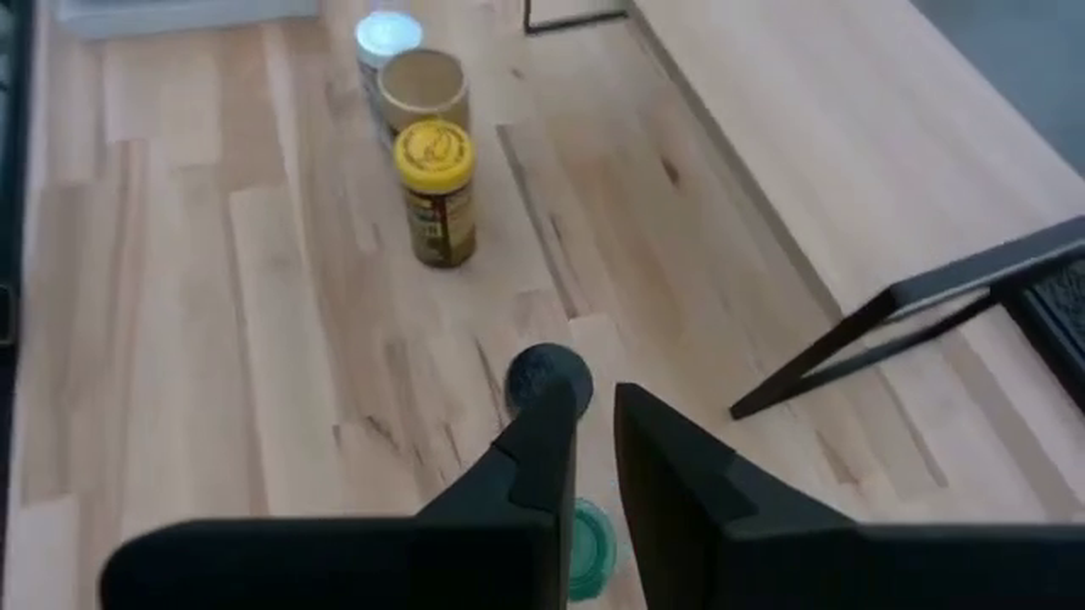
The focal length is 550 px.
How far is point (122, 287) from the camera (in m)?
0.390
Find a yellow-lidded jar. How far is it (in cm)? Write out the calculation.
Location: (434, 149)
Edge pixels: (406, 193), (471, 192)
Size in pixels = √((471 − 406)² + (193 − 192)²) = 65 px
True size ≈ 4.0 cm
Distance = focal length × true size ÷ size in pixels = 550 × 4.0 ÷ 65 = 33.8 cm
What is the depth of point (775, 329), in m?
0.426
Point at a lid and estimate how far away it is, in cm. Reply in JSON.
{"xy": [390, 31], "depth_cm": 37.3}
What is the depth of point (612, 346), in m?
0.407
